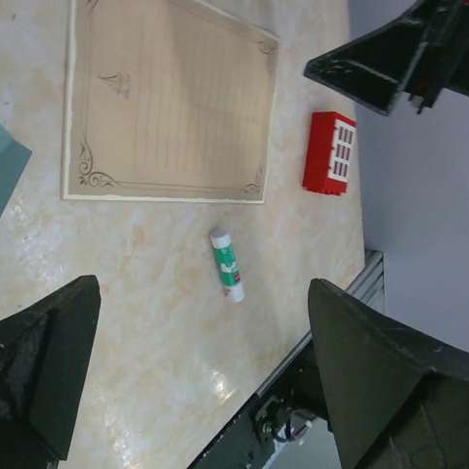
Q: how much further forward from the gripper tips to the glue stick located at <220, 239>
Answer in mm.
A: 190 mm
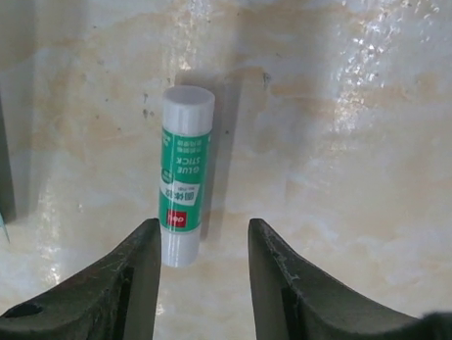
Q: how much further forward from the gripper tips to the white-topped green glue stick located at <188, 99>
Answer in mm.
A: 41 mm
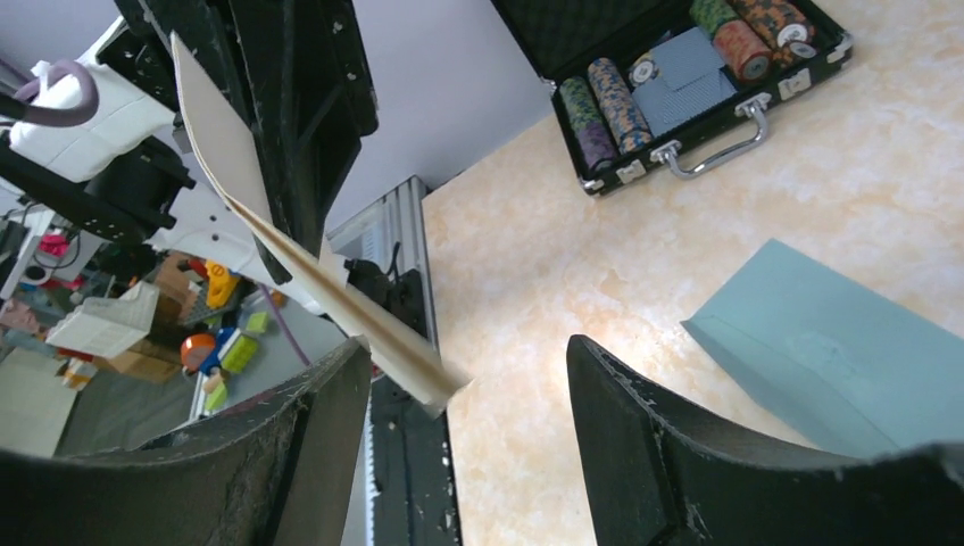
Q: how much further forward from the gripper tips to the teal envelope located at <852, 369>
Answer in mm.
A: 112 mm
